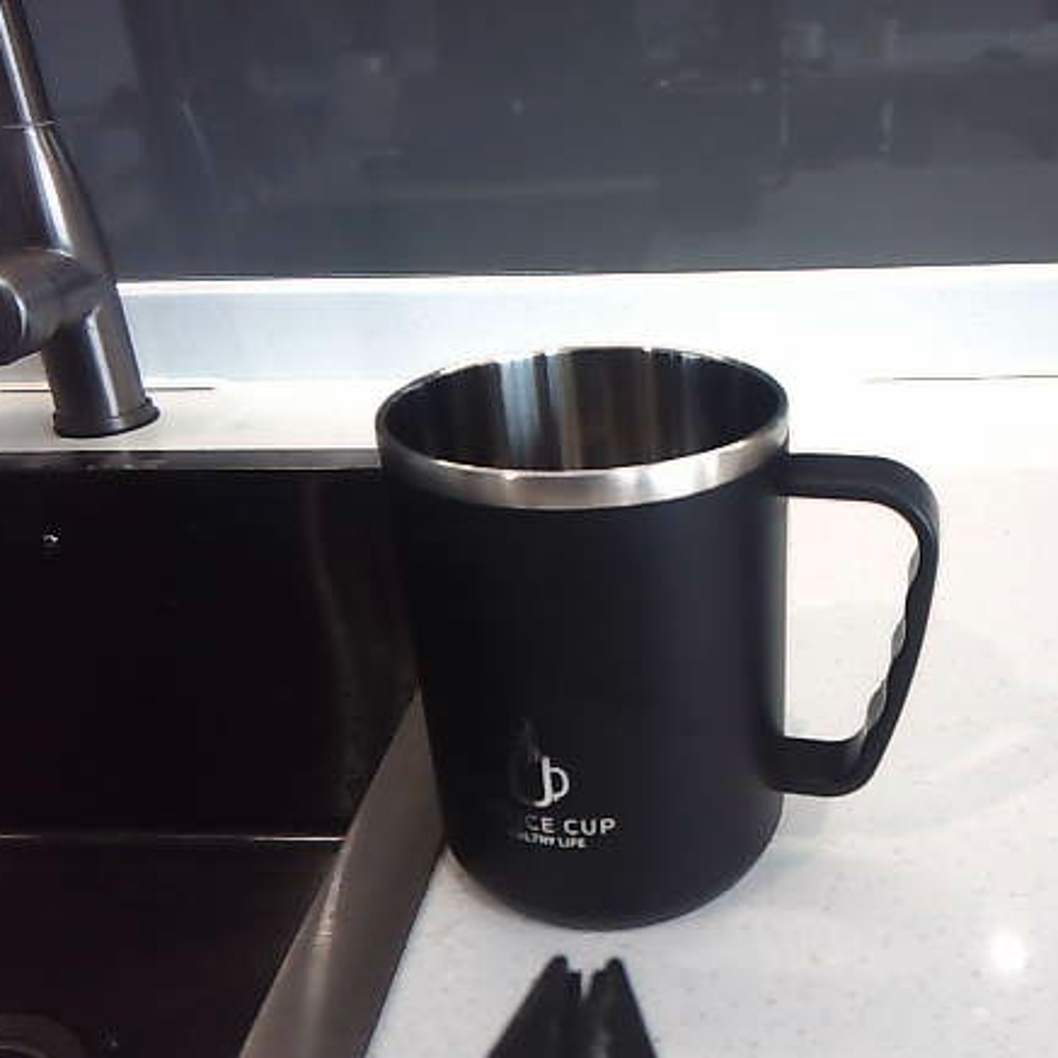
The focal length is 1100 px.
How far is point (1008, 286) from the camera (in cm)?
57.1
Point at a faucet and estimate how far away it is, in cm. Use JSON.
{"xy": [47, 296], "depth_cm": 48.8}
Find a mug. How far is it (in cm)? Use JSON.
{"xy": [591, 495], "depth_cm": 18.9}
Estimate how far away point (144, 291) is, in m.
0.584
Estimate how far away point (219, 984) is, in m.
0.493
